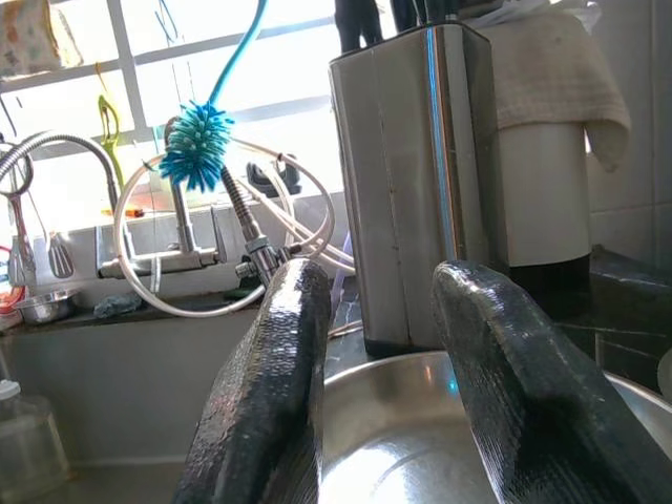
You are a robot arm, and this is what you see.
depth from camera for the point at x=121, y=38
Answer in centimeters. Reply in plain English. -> From where the picture was taken, the point at x=121, y=38 is about 61.4 cm away.
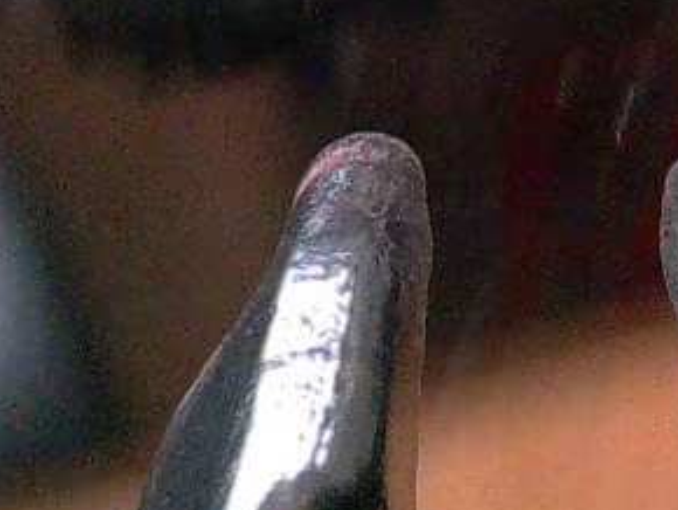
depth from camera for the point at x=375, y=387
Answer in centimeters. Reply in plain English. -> From where the picture was taken, the point at x=375, y=387 is about 6.4 cm away.
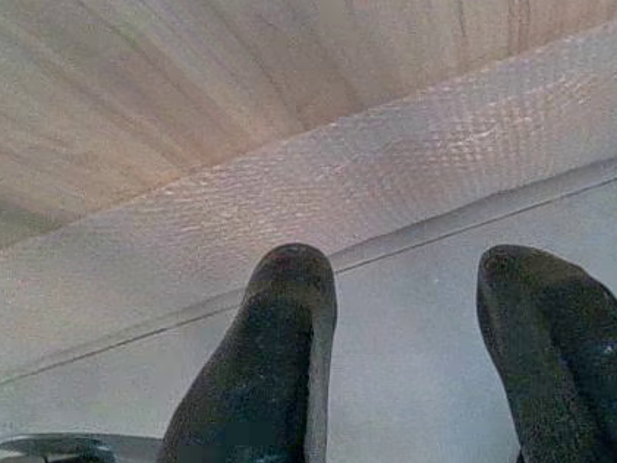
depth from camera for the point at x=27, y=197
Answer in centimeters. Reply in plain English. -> From where the picture was taken, the point at x=27, y=197 is about 41.7 cm away.
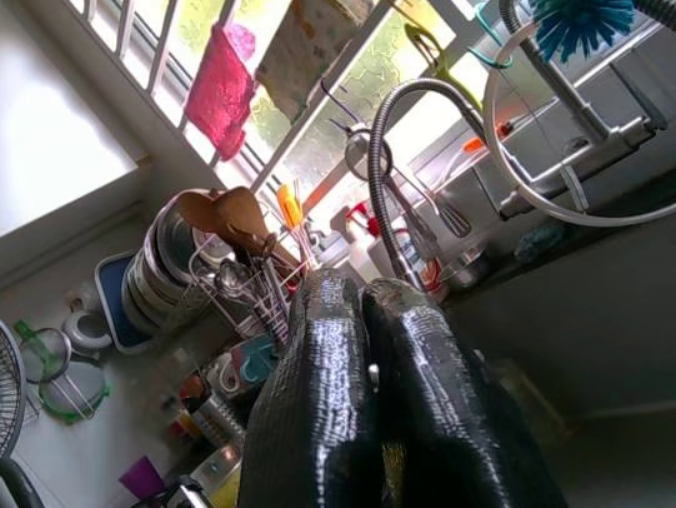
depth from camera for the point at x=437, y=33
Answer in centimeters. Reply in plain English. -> From where the picture was taken, the point at x=437, y=33 is about 63.9 cm away.
